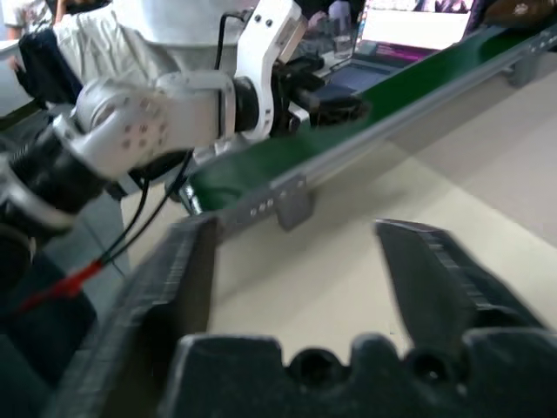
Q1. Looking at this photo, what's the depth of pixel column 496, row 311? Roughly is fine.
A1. About 7 cm.

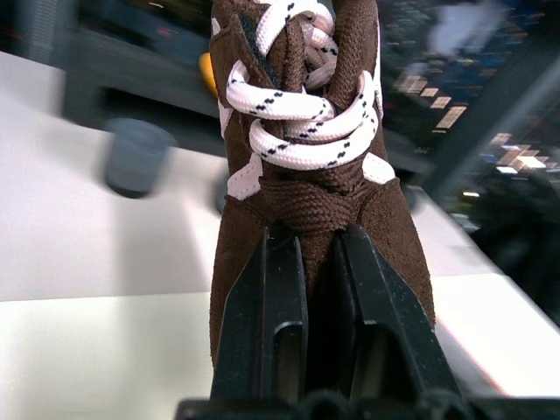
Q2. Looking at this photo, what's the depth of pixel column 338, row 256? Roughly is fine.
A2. About 8 cm.

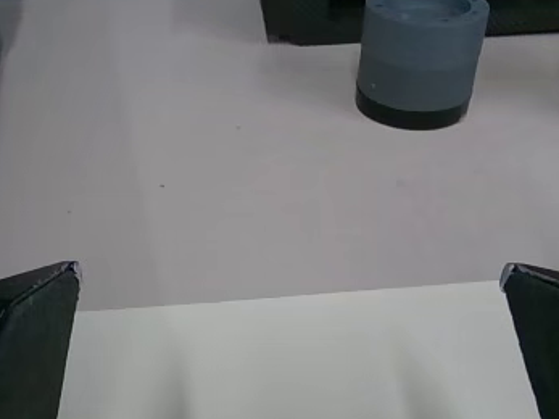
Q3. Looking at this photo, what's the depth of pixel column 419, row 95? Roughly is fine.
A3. About 31 cm.

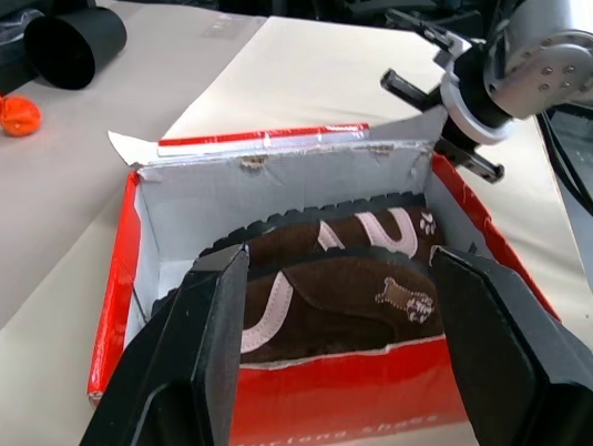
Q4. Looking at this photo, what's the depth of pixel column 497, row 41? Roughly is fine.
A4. About 29 cm.

